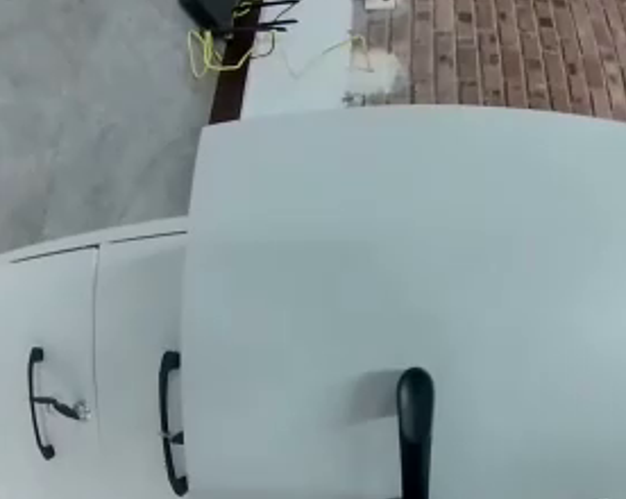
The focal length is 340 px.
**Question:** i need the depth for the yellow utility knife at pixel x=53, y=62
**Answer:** There isn't a yellow utility knife in this view.

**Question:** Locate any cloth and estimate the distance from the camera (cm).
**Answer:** I'd need a view that shows the cloth, and this one doesn't.

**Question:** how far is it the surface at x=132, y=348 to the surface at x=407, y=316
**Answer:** It comes to 25.0 cm.

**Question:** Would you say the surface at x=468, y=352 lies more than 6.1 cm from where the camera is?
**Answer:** yes

